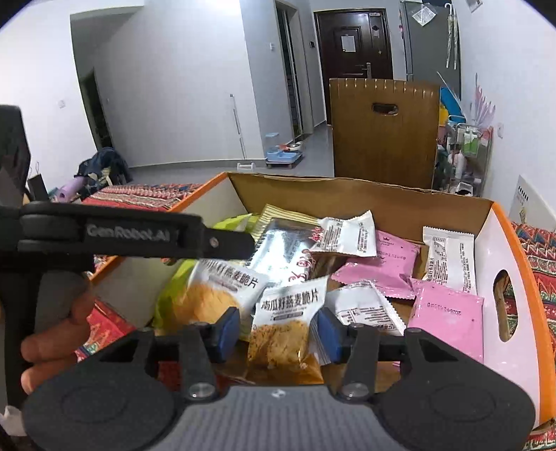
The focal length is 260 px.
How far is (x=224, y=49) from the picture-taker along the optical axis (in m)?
2.093

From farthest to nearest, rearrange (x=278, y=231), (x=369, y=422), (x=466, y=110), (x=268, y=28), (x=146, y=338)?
1. (x=268, y=28)
2. (x=466, y=110)
3. (x=278, y=231)
4. (x=146, y=338)
5. (x=369, y=422)

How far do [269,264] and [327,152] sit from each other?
2.855 meters

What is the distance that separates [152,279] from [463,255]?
0.301 meters

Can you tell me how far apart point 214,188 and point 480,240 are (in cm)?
30.1

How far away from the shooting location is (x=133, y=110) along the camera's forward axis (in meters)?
2.984

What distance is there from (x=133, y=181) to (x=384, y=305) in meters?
3.634

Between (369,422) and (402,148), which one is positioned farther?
(402,148)

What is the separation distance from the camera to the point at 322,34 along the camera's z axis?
3.354 metres

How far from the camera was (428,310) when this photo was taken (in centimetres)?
16.1

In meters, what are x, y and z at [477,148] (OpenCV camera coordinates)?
(1.146, -0.485, 1.150)

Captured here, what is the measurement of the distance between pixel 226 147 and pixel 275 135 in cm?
54.5

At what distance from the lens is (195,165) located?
3053mm

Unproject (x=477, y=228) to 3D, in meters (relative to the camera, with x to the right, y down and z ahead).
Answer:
(0.206, -0.003, 0.215)

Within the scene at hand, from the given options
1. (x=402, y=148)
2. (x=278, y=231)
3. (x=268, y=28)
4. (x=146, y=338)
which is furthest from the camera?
(x=268, y=28)

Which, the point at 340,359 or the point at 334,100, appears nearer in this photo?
the point at 340,359

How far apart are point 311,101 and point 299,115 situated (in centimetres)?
45.0

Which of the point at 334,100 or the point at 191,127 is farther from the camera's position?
the point at 191,127

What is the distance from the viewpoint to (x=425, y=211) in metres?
0.237

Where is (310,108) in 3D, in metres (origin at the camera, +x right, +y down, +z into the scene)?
(0.470, -1.752, 3.612)

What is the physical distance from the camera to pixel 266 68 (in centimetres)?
241.9

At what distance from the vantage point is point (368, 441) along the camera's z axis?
3.5cm

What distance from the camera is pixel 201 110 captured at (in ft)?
8.518
